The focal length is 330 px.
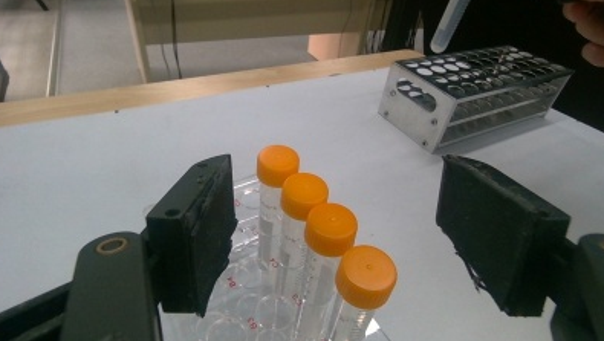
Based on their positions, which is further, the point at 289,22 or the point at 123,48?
the point at 123,48

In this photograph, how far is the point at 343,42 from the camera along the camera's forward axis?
1850mm

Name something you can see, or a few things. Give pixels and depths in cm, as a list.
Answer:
- metal rack [474,97]: 35.7 cm

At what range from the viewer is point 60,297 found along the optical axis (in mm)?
60

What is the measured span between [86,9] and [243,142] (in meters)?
3.31

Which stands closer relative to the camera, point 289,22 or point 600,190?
point 600,190

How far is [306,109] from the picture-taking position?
443mm

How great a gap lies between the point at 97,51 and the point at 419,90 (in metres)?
2.44

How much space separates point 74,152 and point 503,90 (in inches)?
18.58

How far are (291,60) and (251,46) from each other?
0.36 meters

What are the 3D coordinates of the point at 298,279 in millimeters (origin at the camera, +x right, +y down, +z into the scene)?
(-1, 55, 168)

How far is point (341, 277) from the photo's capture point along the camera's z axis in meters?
0.12

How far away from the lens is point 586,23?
0.30 m

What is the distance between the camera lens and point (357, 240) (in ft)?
0.92

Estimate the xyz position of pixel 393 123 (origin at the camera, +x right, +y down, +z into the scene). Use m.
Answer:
(0.119, -0.062, 0.432)

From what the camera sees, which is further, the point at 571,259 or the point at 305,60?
the point at 305,60

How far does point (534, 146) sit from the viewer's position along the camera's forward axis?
428mm

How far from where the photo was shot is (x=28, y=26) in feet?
7.77
